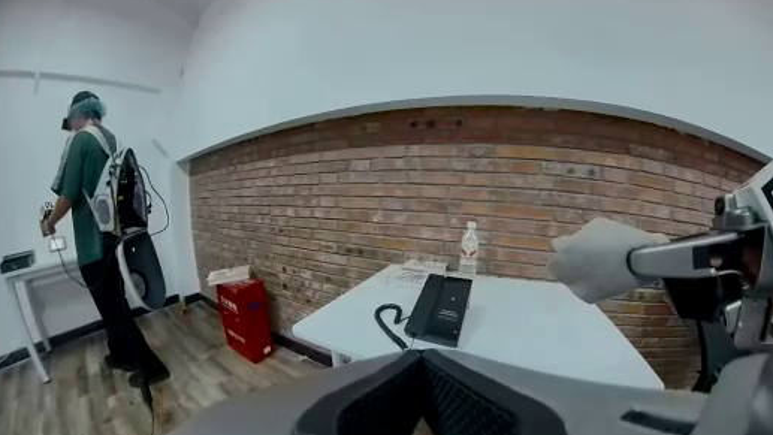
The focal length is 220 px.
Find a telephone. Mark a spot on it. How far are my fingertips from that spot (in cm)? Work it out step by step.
Where the fingertips would meet: at (431, 344), depth ≈ 11.0 cm
Telephone: at (441, 304), depth ≈ 52.0 cm
Ahead = object depth - fingertip depth = 52.0 - 11.0 = 41.0 cm
Right of the fingertips ≈ 5.3 cm
Down from the fingertips ≈ 9.7 cm
Total distance = √(ahead² + right² + down²) = √(41.0² + 5.3² + 9.7²) = 42.5 cm
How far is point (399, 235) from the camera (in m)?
1.014
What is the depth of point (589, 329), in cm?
48.5
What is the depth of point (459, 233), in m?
0.929
